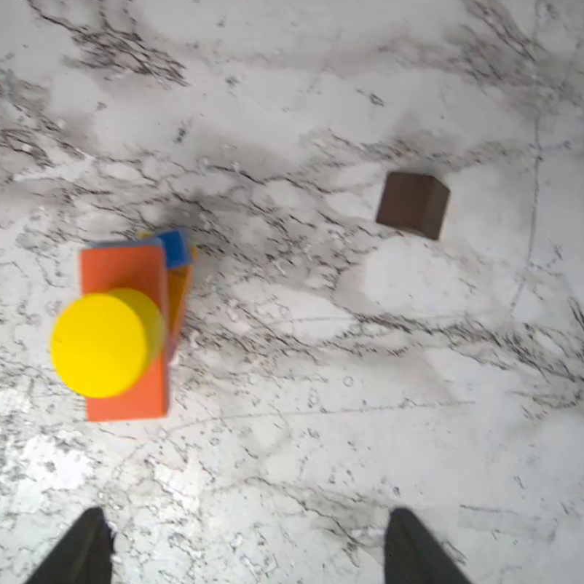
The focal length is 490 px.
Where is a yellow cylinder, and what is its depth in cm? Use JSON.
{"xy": [105, 344], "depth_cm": 14.9}
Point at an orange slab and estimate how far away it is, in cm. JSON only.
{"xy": [118, 274], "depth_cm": 18.0}
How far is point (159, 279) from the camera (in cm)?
18.1
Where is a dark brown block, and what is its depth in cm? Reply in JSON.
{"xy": [411, 205], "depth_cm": 27.1}
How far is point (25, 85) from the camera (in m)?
0.284
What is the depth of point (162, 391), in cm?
18.0
